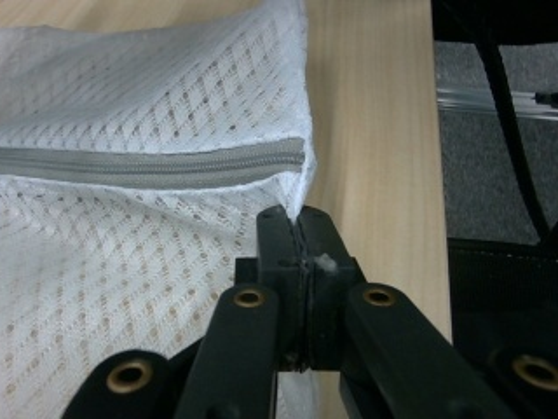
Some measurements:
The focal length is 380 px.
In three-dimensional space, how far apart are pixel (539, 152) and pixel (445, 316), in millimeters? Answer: approximately 1462 mm
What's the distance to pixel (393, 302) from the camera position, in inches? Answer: approximately 2.7 in
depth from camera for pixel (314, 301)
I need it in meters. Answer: approximately 0.078 m
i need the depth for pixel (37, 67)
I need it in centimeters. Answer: approximately 18.3 cm
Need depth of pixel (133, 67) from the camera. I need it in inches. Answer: approximately 7.1 in
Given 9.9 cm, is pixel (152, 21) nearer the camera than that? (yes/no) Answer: no
